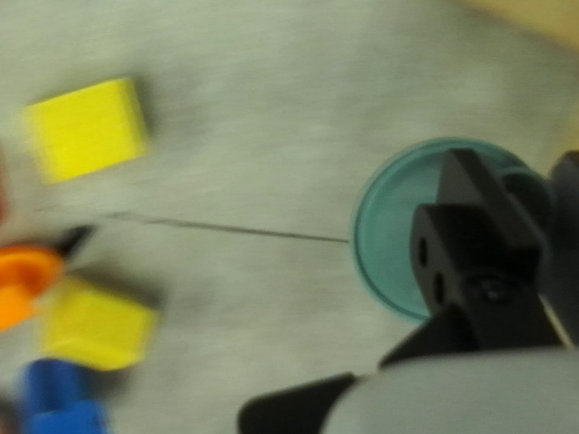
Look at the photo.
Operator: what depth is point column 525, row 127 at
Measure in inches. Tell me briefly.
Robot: In camera coordinates, point column 525, row 127 has a depth of 17.2 inches.
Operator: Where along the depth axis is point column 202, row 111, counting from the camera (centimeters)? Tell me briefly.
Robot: The depth of point column 202, row 111 is 35.1 centimeters.
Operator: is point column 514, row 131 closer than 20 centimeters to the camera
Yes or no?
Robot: No
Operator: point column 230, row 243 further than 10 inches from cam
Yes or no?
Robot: Yes
